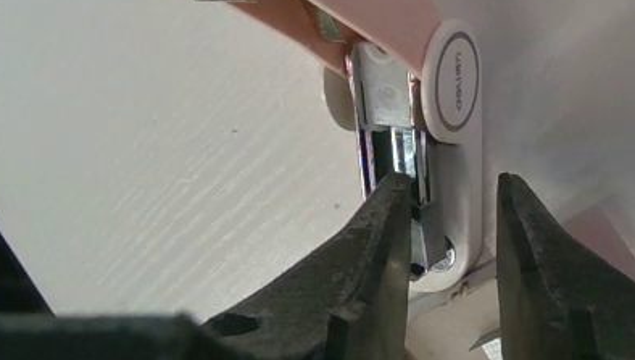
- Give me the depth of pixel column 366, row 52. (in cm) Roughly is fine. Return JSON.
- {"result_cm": 14}
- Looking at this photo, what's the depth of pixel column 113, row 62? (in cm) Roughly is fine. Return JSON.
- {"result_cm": 22}
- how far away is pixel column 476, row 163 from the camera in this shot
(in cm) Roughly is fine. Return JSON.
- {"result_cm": 15}
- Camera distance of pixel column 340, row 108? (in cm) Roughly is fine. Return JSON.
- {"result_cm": 15}
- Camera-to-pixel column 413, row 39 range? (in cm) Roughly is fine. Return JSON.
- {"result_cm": 13}
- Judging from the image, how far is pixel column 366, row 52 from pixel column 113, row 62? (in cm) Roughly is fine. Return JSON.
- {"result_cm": 11}
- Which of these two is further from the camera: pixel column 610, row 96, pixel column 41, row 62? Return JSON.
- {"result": "pixel column 41, row 62"}
